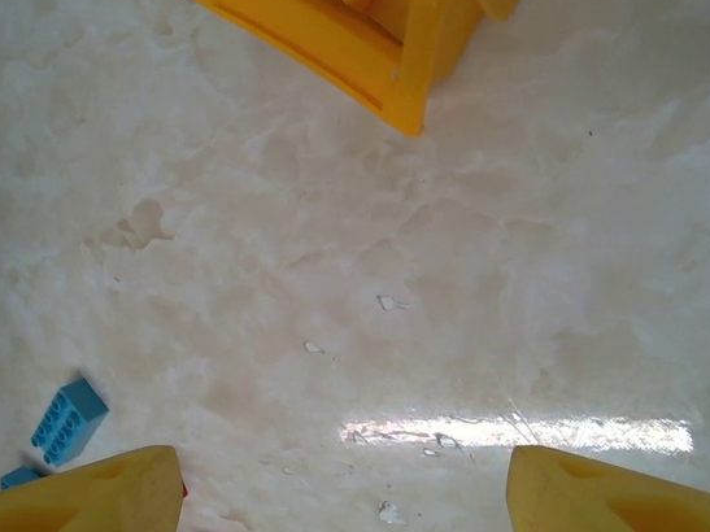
estimated 3D distance, the orange bin at pixel (303, 26) to the surface at (671, 121) - 13.7 cm
deeper of the orange bin at pixel (303, 26) and the surface at (183, 83) - The surface at (183, 83)
estimated 3D distance, the surface at (466, 145) to the surface at (174, 196) - 16.7 cm
farther one between the surface at (671, 121) and the surface at (192, 42) - The surface at (192, 42)
the surface at (466, 145) observed depth - 21.5 cm
direct distance the surface at (183, 83)–the surface at (184, 518) - 28.0 cm
the surface at (174, 196) depth - 28.8 cm
